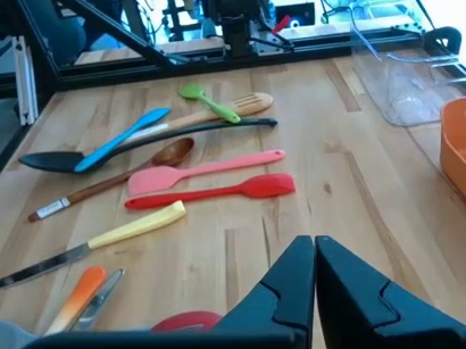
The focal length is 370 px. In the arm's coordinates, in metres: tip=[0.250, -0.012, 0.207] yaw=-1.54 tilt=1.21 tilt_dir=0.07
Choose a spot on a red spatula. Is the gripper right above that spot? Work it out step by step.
Red spatula: pixel (267, 184)
Going straight down, the gripper lands: below the image
Offset right in the image ≈ -0.054 m
Offset up in the image ≈ 0.282 m
Image right, in the arm's axes = (cos(yaw), sin(yaw)) = (cos(-1.54), sin(-1.54)) = (0.031, -1.000)
Image up, in the arm's axes = (-sin(yaw), cos(yaw)) = (1.000, 0.031)
Move = offset right × image right + offset up × image up = -0.054 × (0.031, -1.000) + 0.282 × (1.000, 0.031) = (0.280, 0.063) m
New position = tip + move = (0.250, -0.012) + (0.280, 0.063) = (0.530, 0.051) m
Length of the move = √(0.280² + 0.063²) = 0.287 m
Lined up (within 0.02 m)? 0.287 ≥ 0.02, so no
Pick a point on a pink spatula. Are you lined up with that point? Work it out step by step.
Pink spatula: pixel (154, 179)
Going straight down, the gripper lands: below the image
Offset right in the image ≈ -0.203 m
Offset up in the image ≈ 0.301 m
Image right, in the arm's axes = (cos(yaw), sin(yaw)) = (cos(-1.54), sin(-1.54)) = (0.031, -1.000)
Image up, in the arm's axes = (-sin(yaw), cos(yaw)) = (1.000, 0.031)
Move = offset right × image right + offset up × image up = -0.203 × (0.031, -1.000) + 0.301 × (1.000, 0.031) = (0.295, 0.212) m
New position = tip + move = (0.250, -0.012) + (0.295, 0.212) = (0.545, 0.200) m
Length of the move = √(0.295² + 0.212²) = 0.363 m
Lined up (within 0.02 m)? 0.363 ≥ 0.02, so no
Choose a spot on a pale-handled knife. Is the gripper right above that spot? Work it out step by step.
Pale-handled knife: pixel (171, 213)
Going straight down, the gripper lands: below the image
Offset right in the image ≈ -0.164 m
Offset up in the image ≈ 0.234 m
Image right, in the arm's axes = (cos(yaw), sin(yaw)) = (cos(-1.54), sin(-1.54)) = (0.031, -1.000)
Image up, in the arm's axes = (-sin(yaw), cos(yaw)) = (1.000, 0.031)
Move = offset right × image right + offset up × image up = -0.164 × (0.031, -1.000) + 0.234 × (1.000, 0.031) = (0.229, 0.171) m
New position = tip + move = (0.250, -0.012) + (0.229, 0.171) = (0.479, 0.159) m
Length of the move = √(0.229² + 0.171²) = 0.286 m
Lined up (within 0.02 m)? 0.286 ≥ 0.02, so no
